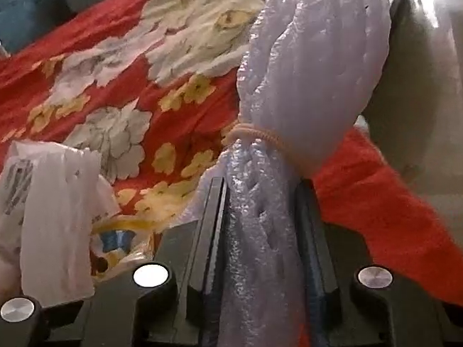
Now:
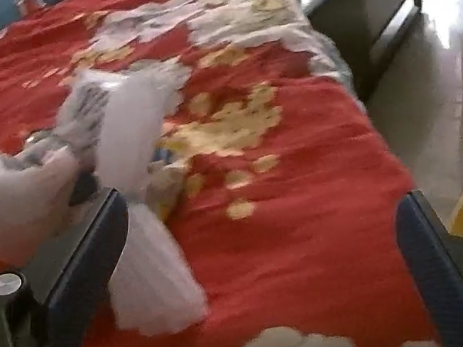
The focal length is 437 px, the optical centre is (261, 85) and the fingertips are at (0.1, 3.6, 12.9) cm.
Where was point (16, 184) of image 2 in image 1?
out of view
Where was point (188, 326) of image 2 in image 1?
out of view
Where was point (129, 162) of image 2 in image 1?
[53, 274]
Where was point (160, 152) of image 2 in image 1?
[114, 237]
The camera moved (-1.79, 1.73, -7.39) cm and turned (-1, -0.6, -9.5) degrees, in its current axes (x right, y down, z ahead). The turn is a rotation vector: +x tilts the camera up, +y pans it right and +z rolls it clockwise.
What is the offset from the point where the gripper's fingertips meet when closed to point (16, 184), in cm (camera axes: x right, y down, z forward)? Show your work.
In image 1: out of view, so can't triangulate
Estimated depth ≈ 20.5 cm
Right of the camera ≈ -13.2 cm
Down from the camera ≈ 5.3 cm
Offset = (right, down, depth) - fingertips = (-13.2, 5.3, 20.5) - (0.1, 3.6, 12.9) = (-13.3, 1.7, 7.6) cm
Is that point where the fingertips would close? no
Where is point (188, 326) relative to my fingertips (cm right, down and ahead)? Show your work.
In image 1: out of view, so can't triangulate
Estimated depth ≈ 18.6 cm
Right of the camera ≈ -3.5 cm
Down from the camera ≈ 11.6 cm
Offset = (right, down, depth) - fingertips = (-3.5, 11.6, 18.6) - (0.1, 3.6, 12.9) = (-3.6, 8.0, 5.7) cm
Is that point where the fingertips would close? no
